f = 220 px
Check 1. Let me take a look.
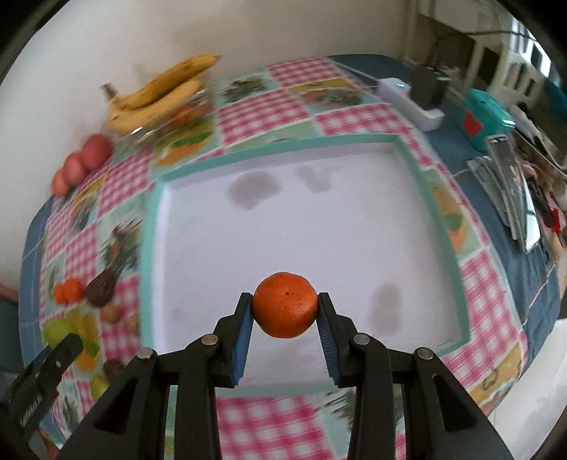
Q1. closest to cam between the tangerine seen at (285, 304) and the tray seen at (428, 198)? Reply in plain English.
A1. It looks like the tangerine is nearer.

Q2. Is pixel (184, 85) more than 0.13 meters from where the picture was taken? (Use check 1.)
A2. Yes

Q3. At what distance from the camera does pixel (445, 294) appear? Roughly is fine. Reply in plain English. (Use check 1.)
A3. About 0.16 meters from the camera.

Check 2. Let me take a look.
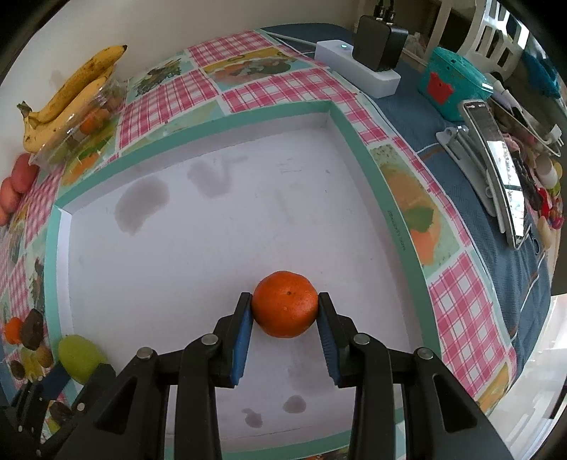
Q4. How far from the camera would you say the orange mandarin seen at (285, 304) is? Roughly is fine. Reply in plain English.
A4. Close to 0.10 meters.

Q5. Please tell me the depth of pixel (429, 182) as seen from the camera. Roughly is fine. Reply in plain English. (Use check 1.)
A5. I'd say 0.21 meters.

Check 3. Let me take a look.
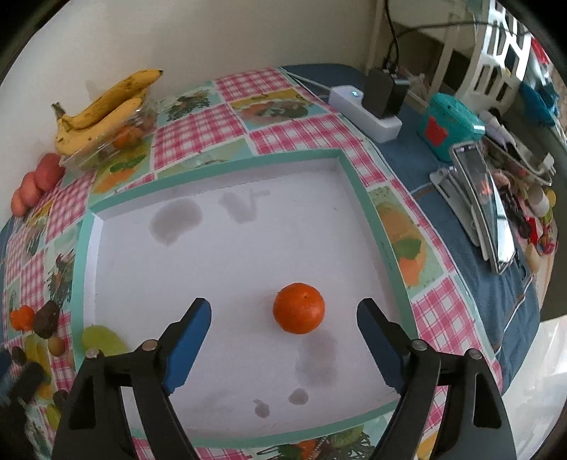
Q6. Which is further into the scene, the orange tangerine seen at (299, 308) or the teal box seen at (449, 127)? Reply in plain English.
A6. The teal box is farther.

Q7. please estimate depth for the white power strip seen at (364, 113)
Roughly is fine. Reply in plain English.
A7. The depth is 0.24 meters.

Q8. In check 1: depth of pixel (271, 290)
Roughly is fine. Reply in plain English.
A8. 0.11 meters.

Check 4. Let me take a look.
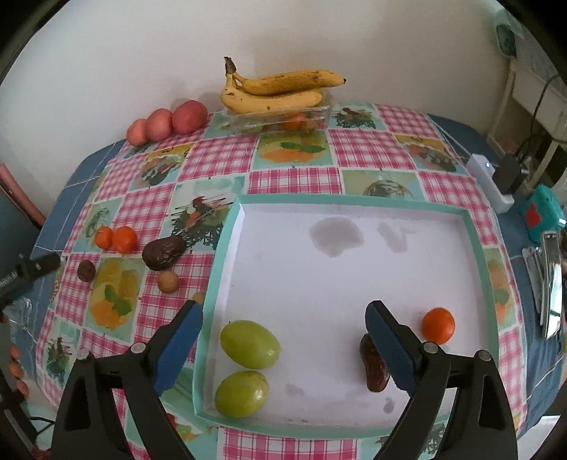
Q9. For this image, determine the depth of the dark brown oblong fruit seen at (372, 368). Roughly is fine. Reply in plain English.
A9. Close to 0.14 meters.

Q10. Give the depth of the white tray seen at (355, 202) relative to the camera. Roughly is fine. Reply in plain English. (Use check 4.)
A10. About 0.23 meters from the camera.

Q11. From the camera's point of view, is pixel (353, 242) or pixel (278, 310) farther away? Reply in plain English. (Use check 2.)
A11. That's pixel (353, 242).

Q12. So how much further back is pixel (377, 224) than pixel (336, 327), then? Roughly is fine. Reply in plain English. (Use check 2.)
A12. Approximately 0.06 meters.

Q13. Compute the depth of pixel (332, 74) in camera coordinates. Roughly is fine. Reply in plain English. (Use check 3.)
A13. It's about 0.35 meters away.

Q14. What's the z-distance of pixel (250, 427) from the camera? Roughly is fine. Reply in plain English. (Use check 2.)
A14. About 0.11 meters from the camera.

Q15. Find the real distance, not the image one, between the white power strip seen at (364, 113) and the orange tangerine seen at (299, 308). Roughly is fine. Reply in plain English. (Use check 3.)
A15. Roughly 0.26 meters.

